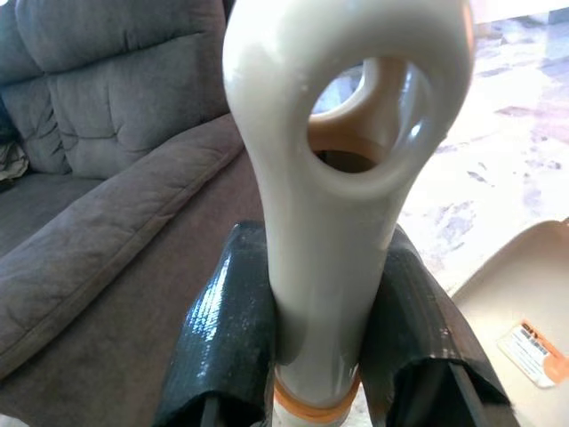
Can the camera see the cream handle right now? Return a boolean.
True
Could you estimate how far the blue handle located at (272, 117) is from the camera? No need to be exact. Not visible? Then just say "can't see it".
can't see it
